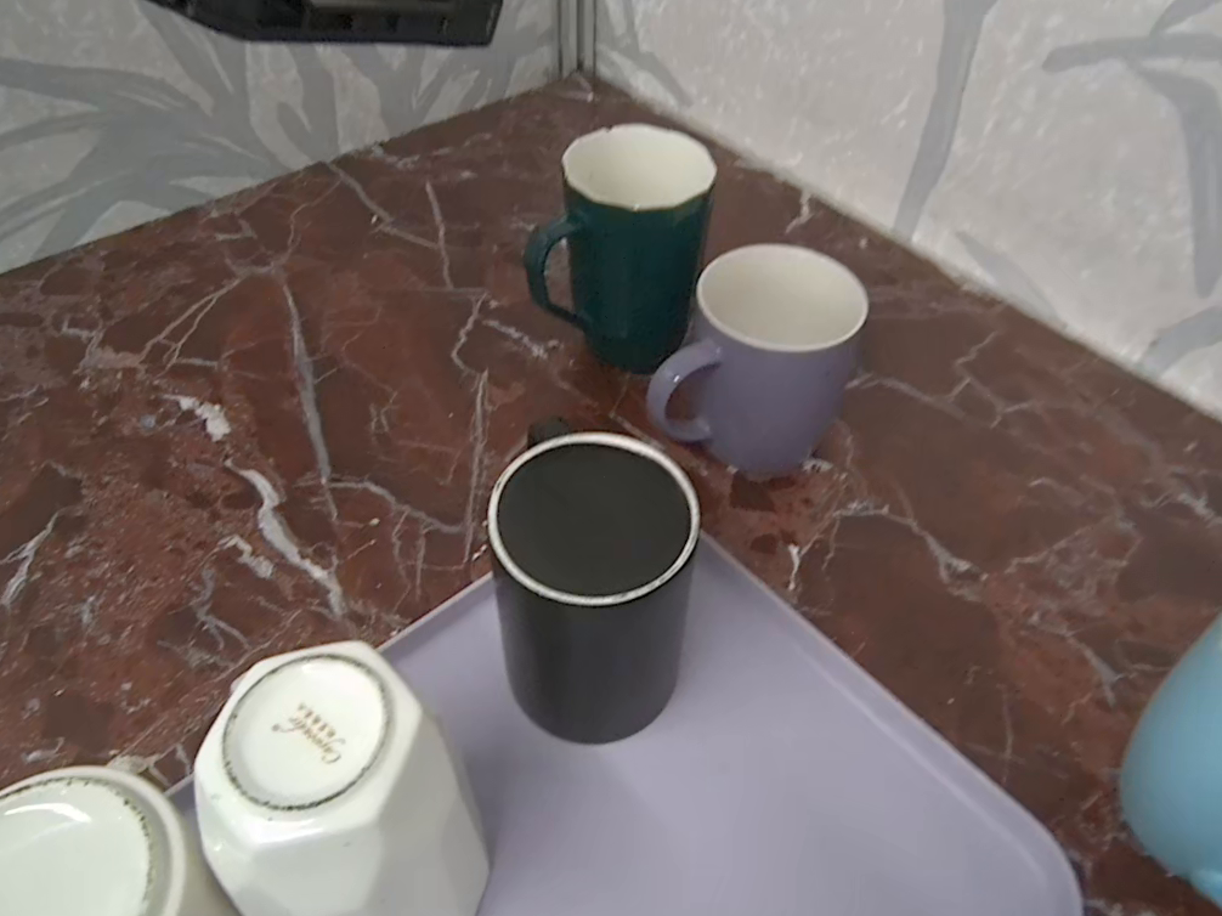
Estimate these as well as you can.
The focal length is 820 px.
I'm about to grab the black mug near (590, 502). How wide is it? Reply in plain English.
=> It's about 71mm across.
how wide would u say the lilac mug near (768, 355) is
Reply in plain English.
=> Something like 82mm.
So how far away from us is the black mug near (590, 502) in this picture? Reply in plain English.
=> Its depth is about 314mm.
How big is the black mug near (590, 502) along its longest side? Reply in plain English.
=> Approximately 120mm.
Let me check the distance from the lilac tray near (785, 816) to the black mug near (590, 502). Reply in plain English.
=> Looks like 146mm.
